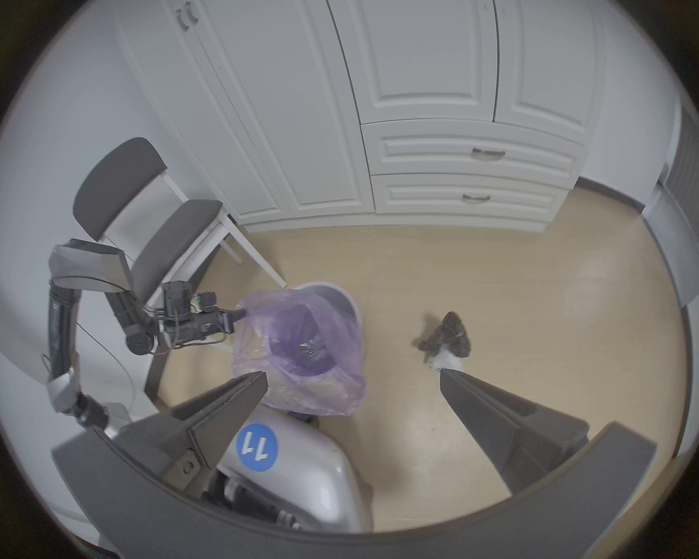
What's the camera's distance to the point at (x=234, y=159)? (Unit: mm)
625 mm.

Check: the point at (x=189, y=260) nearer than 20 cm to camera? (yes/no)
No.

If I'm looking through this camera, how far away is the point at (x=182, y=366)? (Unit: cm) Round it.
69 cm.

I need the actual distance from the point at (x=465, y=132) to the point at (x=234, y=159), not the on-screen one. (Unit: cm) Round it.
84 cm.

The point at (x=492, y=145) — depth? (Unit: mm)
415 mm.

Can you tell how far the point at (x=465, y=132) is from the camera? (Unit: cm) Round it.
41 cm.

